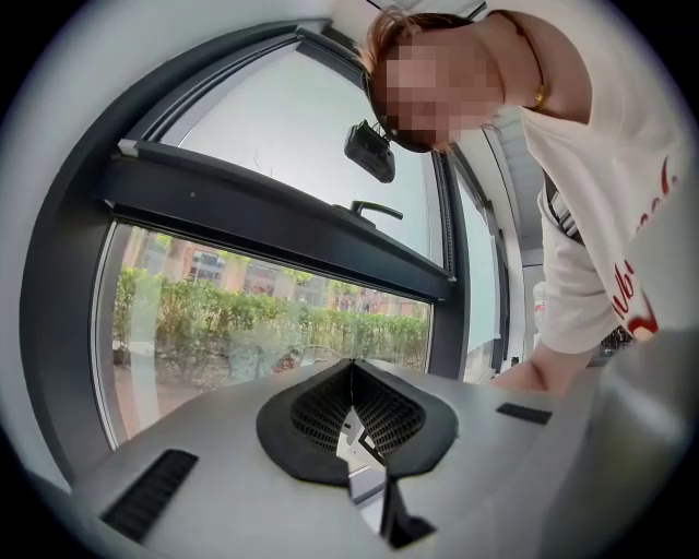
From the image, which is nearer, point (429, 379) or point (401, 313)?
point (429, 379)

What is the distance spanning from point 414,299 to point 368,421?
0.476 meters

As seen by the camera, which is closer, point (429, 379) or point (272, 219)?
point (429, 379)

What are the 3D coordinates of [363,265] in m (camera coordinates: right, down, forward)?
(0.023, -0.020, 0.301)

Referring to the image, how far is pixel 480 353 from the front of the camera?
133.6 centimetres

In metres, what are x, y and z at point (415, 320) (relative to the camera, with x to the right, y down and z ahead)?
(0.220, 0.147, 0.527)

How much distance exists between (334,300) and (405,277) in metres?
0.174

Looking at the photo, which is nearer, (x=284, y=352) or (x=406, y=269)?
(x=284, y=352)

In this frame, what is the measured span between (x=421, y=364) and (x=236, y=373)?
56.7 cm

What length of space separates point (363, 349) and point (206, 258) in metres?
0.383

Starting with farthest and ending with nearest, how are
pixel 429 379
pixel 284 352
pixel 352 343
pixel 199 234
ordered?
pixel 352 343 → pixel 284 352 → pixel 199 234 → pixel 429 379

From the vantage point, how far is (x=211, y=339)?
0.218 meters

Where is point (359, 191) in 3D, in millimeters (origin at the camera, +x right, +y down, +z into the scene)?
(24, -214, 387)

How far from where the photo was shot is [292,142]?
290 mm

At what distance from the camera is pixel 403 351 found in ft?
1.581

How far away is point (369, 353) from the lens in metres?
0.403

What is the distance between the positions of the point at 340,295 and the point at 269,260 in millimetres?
167

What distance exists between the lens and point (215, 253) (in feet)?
0.756

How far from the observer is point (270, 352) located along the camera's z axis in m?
0.272

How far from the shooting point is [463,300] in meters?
0.491

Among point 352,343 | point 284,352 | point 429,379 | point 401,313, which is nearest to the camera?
point 429,379

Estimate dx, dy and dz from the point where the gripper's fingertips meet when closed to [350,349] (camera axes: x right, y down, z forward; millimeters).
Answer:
(-9, 119, 260)

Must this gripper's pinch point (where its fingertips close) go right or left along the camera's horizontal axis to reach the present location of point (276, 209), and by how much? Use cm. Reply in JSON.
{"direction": "left", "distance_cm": 11.1}

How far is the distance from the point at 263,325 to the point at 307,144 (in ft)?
1.300

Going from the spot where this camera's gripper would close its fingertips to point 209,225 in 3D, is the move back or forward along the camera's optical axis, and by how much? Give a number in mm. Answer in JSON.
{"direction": "forward", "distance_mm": 48}

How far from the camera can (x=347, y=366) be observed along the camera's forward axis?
0.097 m

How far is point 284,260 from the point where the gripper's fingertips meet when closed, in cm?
21.9
